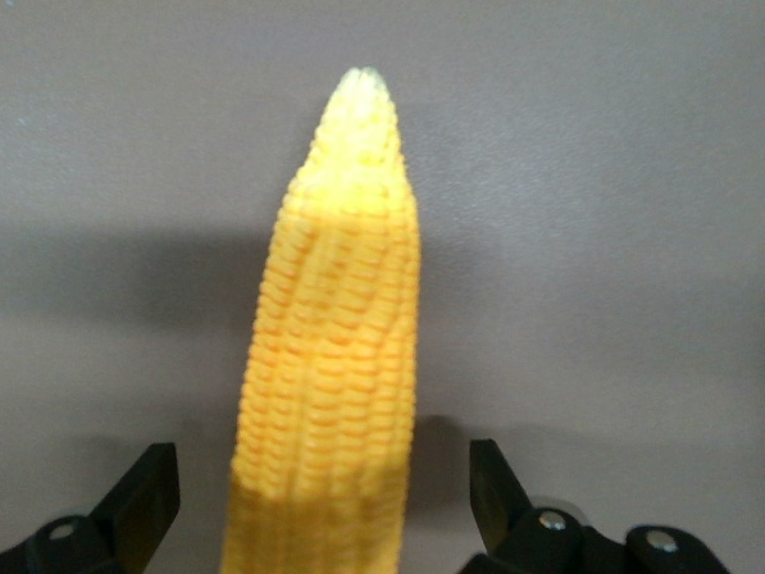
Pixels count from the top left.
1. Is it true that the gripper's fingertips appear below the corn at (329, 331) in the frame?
Yes.
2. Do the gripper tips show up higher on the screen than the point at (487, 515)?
Yes.
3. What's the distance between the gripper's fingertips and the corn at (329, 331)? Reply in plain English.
The straight-line distance between the gripper tips and the corn at (329, 331) is 0.060 metres.
